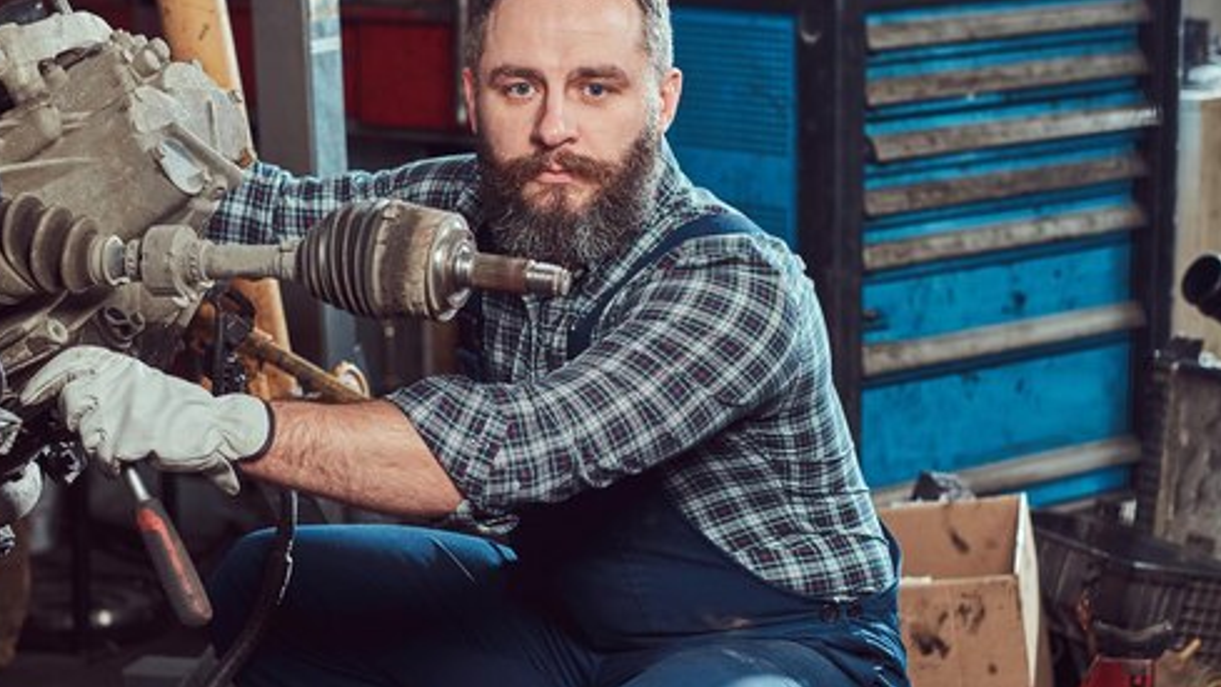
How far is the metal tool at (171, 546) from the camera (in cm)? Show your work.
Opposite edges: (130, 465), (200, 626)
True size across the view ≈ 14.9 cm
Size in pixels = sqrt((200 - 130)^2 + (626 - 465)^2) = 176 px
Focal length ≈ 2400 px
Depth = focal length * true size / size in pixels = 2400 * 14.9 / 176 = 203.2 cm
